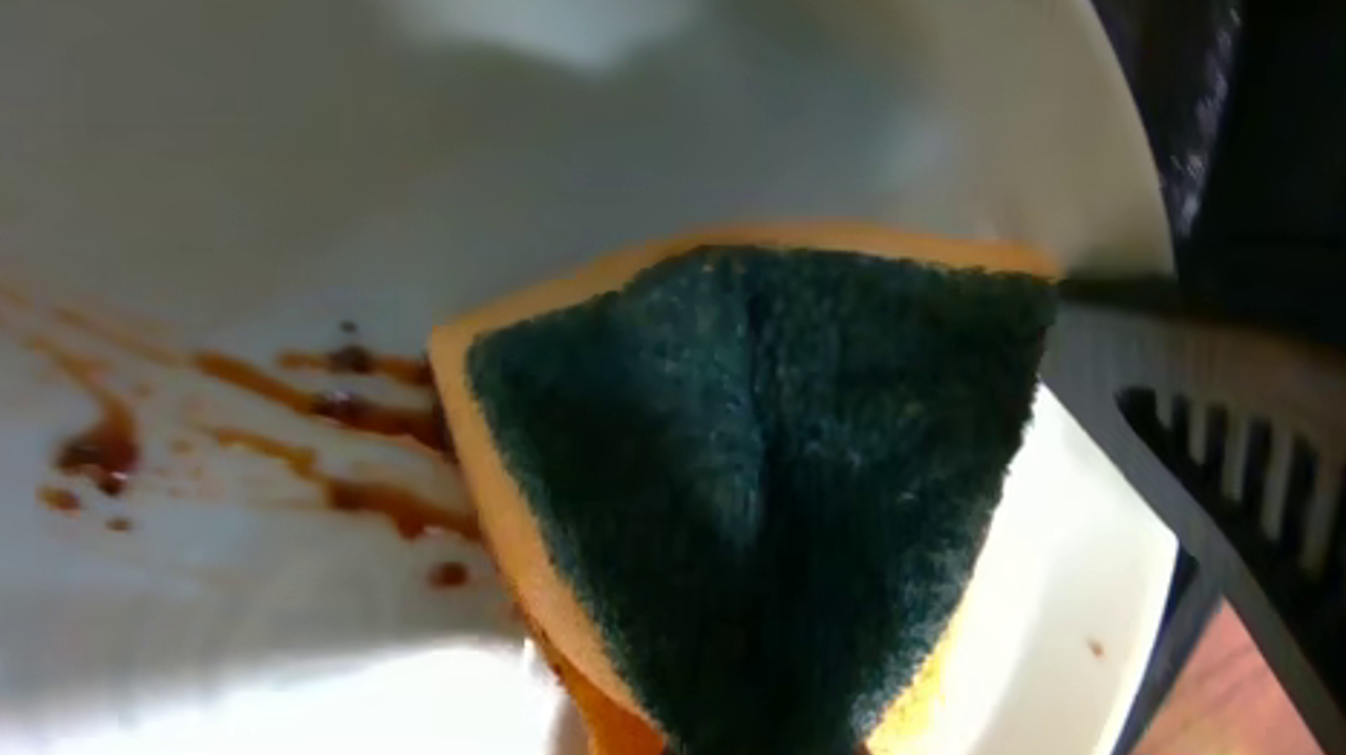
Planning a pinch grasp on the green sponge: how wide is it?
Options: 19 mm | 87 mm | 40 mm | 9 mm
40 mm
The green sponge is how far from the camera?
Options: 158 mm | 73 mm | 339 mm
73 mm
